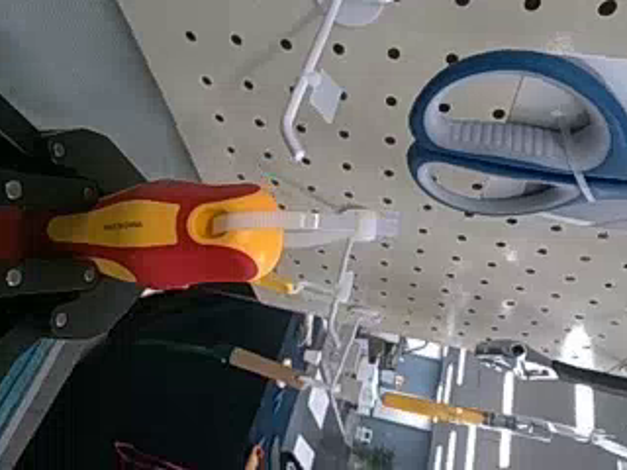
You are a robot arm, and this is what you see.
Query: So how far away from us is pixel 144,161 in this picture?
Result: 41.4 centimeters
Query: Tell me the distance from the camera to pixel 461,94.
Result: 21.8 centimeters
Query: Please tell me whether pixel 48,351 or pixel 426,308 is farther from the camera.
Result: pixel 426,308
